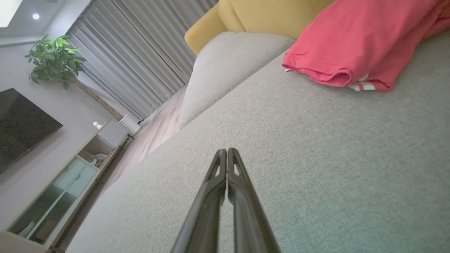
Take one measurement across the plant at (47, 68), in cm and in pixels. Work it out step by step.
Physical size ≈ 73.6 cm
Edge pixels: (34, 82), (69, 47)
Apparent size = √((69 - 34)² + (82 - 47)²) = 49 px
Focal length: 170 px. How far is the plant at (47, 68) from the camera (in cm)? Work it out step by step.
Distance = focal length × physical size / apparent size = 170 × 73.6 / 49 = 255.3 cm
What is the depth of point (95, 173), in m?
2.114
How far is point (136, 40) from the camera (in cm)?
315.9
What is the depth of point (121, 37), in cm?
310.1
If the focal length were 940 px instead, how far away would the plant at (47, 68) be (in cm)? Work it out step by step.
Distance = focal length × physical size / apparent size = 940 × 73.6 / 49 = 1411.9 cm
